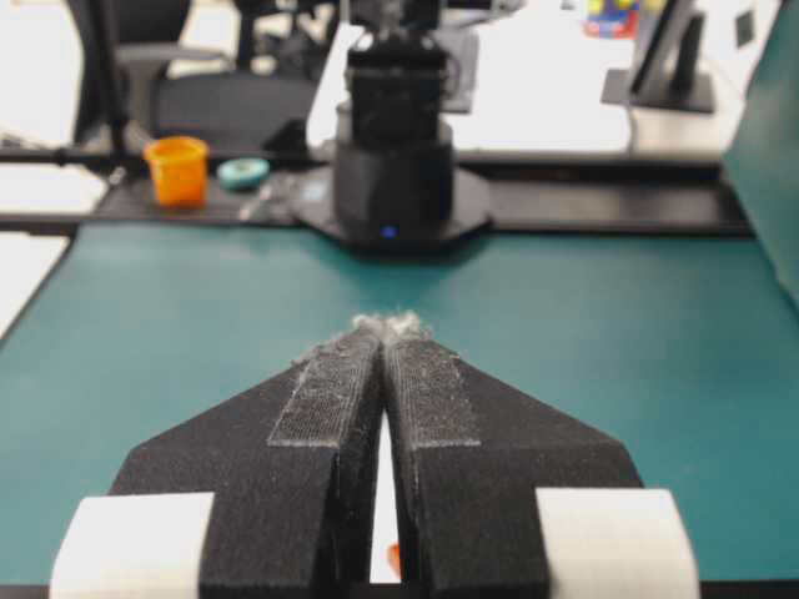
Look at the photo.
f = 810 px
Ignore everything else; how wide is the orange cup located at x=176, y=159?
0.056 m
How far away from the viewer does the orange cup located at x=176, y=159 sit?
0.825 m
